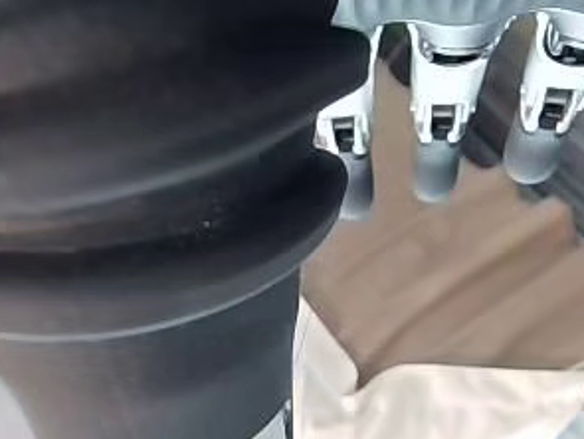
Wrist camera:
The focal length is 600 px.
measured depth of the spot at pixel (x=313, y=424) (centimetres) = 57.2
the spot at pixel (x=422, y=382) observed depth (centimetres) = 57.6
the spot at pixel (x=373, y=309) depth (from camera) (centimetres) = 64.7
true distance the spot at pixel (x=422, y=400) to the spot at pixel (x=373, y=309) (centimetres) = 12.1
the spot at pixel (x=428, y=178)-to-spot at pixel (x=527, y=301) depth gap (centimetres) = 44.7
distance from camera to the spot at pixel (x=349, y=356) (centimetres) = 61.5
